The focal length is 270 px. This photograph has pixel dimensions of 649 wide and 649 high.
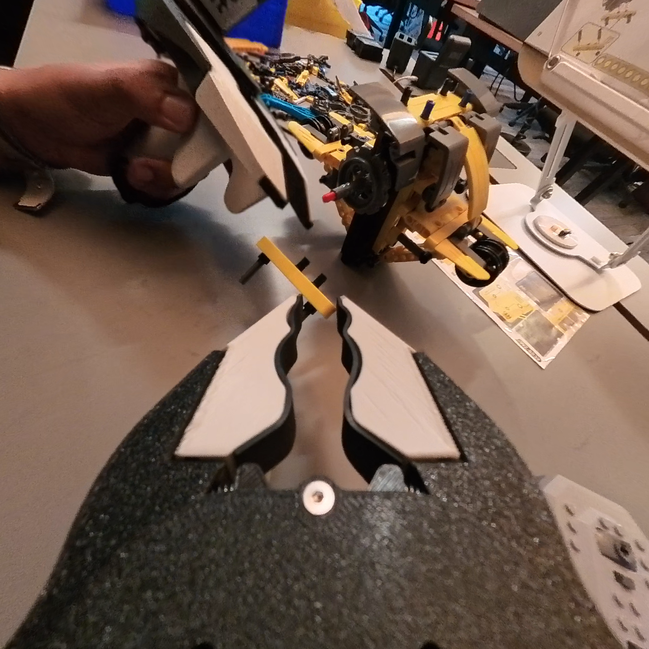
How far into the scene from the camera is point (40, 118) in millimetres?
167

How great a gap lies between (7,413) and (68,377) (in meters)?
0.027

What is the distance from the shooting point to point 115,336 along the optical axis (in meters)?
0.169

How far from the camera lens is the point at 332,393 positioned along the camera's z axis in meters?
0.184

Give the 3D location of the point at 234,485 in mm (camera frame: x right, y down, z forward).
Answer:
(-21, 38, 63)

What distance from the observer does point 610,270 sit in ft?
1.182

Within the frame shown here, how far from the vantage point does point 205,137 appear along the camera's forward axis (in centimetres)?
14.6

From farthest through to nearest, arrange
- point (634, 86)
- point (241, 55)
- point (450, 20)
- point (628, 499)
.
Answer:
point (450, 20)
point (241, 55)
point (634, 86)
point (628, 499)

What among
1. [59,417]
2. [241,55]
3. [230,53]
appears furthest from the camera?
[241,55]

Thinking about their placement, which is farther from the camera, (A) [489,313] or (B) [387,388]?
(A) [489,313]

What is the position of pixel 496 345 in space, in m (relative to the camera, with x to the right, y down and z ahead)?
(0.154, 0.019, 0.245)

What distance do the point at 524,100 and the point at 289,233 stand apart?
4.764 metres

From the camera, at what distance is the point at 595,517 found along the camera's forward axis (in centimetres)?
14.5

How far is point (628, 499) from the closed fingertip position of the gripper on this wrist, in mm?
261

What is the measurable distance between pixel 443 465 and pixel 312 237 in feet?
0.771

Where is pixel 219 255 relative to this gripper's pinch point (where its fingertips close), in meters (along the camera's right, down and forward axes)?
(-0.086, -0.042, 0.070)

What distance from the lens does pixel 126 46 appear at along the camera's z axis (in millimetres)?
371

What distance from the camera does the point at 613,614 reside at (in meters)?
0.122

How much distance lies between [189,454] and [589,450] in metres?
0.284

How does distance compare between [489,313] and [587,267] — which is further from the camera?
[587,267]

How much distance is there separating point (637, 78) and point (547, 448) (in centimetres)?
31.5

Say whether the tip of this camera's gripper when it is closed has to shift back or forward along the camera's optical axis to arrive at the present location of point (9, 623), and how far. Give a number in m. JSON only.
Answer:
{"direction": "back", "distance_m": 0.049}

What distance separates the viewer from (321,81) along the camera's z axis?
1.576 ft

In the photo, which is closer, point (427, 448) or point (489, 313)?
point (427, 448)

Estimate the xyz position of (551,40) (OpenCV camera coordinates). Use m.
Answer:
(0.235, -0.294, 0.281)

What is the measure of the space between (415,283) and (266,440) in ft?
0.759

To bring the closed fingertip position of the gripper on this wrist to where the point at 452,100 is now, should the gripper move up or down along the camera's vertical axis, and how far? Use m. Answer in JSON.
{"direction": "up", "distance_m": 0.135}
